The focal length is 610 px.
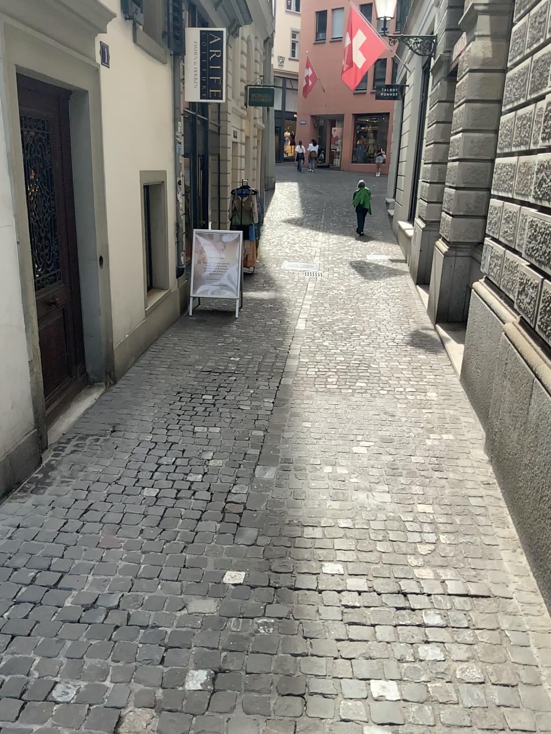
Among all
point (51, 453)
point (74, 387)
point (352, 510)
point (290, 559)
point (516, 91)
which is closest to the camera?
point (290, 559)

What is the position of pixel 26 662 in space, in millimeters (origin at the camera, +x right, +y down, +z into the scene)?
(-873, 1066, 2143)

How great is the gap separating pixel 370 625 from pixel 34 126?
3.14 meters

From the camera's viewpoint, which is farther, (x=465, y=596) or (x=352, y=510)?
(x=352, y=510)

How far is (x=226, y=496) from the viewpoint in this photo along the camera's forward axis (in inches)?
135

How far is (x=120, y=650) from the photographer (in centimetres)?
223

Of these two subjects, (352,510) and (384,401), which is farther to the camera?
(384,401)

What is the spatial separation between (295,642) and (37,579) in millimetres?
1148

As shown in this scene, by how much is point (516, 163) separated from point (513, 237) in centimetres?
48

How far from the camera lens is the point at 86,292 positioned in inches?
185

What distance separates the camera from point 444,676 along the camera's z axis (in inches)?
84.7

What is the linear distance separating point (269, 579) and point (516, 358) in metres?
1.77

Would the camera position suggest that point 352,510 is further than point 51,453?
No

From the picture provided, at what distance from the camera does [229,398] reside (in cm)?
493

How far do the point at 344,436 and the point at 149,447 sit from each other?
4.39 feet

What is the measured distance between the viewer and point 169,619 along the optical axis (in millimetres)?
2410

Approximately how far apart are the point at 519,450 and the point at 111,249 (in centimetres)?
332

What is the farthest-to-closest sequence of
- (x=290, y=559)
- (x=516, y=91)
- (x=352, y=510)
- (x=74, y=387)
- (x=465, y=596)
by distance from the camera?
(x=74, y=387), (x=516, y=91), (x=352, y=510), (x=290, y=559), (x=465, y=596)

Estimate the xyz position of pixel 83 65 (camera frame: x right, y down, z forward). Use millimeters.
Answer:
(-1292, -1982, 4125)

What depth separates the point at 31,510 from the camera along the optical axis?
10.3 ft

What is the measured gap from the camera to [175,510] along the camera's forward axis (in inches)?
128

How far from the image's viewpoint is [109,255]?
4.74 metres

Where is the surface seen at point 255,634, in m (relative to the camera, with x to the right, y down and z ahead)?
(-0.07, 1.06, 2.35)
